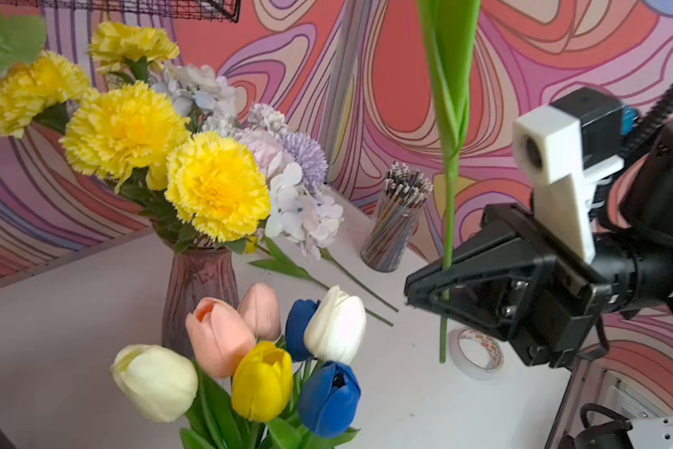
If the two were slid sideways, each keeping its distance from the camera, until they overlapped in the picture, which of the purple vase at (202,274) or the blue tulip at (326,404) would be on top?
the blue tulip
A tool is carried from the tape roll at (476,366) straight over to the artificial yellow tulip at (264,373). Does it head right or left in the picture?
left
If the arm carries something sideways from the artificial yellow tulip at (264,373) to the tape roll, which direction does it move across the picture, left or right?
right
Cutting away the image from the bottom up, is the tape roll gone before the purple vase?
yes
Dragging the purple vase to the right in the image: away from the centre or toward the centre?
toward the centre
Would it be incorrect to say the blue tulip at (326,404) sits farther from the lens than the purple vase?
yes
